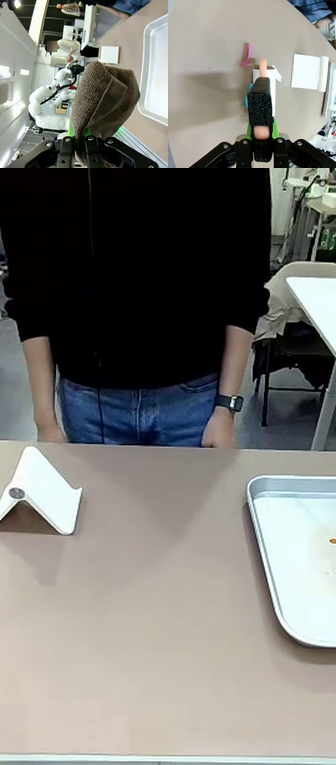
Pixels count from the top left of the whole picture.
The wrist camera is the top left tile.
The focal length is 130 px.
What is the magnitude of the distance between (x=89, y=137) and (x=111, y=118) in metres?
0.049

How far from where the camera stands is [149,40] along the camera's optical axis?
441 millimetres

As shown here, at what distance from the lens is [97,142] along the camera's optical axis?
0.317 ft

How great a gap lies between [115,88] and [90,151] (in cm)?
5.8

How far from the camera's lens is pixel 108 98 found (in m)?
0.112

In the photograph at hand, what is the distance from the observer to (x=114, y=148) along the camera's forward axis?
0.089 meters

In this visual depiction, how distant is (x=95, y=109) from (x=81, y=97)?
16 mm

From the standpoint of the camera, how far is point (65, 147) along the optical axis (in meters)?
0.090

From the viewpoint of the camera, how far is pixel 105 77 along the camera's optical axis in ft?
0.353

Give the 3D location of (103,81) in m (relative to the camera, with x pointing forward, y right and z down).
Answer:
(0.107, 0.017, -0.003)

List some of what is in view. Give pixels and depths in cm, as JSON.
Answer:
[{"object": "brown cloth", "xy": [105, 95], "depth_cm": 11.0}]

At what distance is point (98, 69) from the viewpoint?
4.28 inches

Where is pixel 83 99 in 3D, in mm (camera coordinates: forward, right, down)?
(111, 0, 14)

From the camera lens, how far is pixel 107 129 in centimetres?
14.9

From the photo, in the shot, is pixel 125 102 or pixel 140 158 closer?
pixel 140 158

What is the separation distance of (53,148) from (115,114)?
8.2cm
